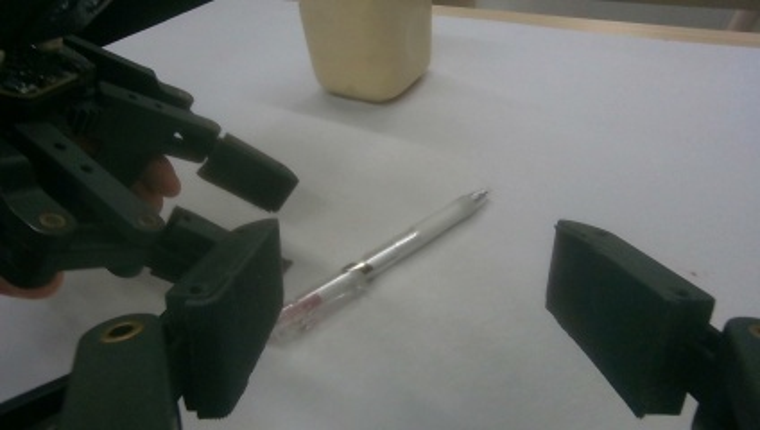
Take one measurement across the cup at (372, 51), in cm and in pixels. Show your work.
Physical span ≈ 10.0 cm
Edge pixels: (309, 51), (431, 51)
Span in the image = 431 - 309 = 122 px
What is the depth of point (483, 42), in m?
0.390
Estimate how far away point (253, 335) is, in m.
0.080
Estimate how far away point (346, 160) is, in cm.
26.6
